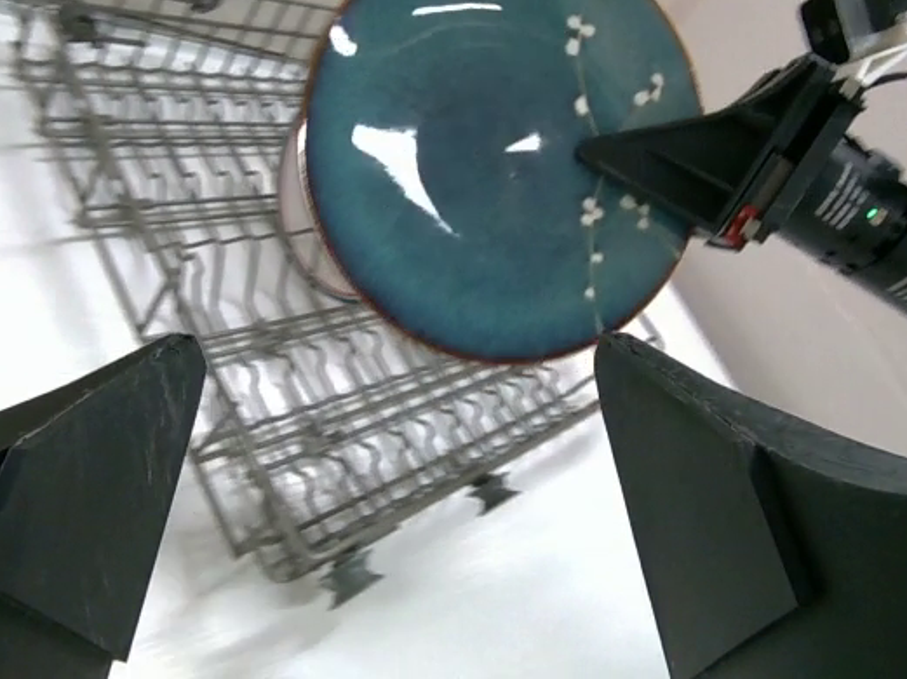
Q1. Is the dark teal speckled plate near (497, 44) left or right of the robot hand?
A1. right

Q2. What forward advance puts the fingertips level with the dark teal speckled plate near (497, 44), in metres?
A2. about 0.216 metres

